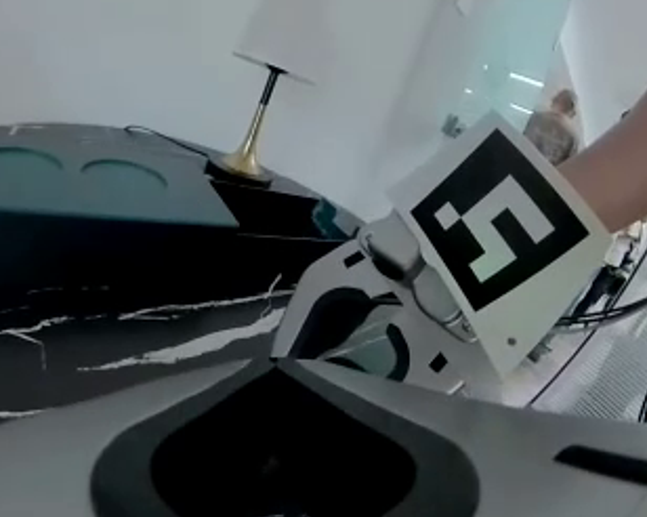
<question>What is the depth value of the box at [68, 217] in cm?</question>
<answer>17.1cm</answer>
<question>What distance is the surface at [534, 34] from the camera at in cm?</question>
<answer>119.3cm</answer>
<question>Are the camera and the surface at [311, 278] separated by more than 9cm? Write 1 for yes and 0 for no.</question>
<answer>1</answer>
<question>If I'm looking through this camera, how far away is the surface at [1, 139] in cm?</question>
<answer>18.8cm</answer>
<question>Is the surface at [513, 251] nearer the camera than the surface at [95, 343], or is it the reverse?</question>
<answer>The surface at [513, 251]</answer>
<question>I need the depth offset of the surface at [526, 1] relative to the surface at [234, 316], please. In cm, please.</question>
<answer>75.9cm</answer>
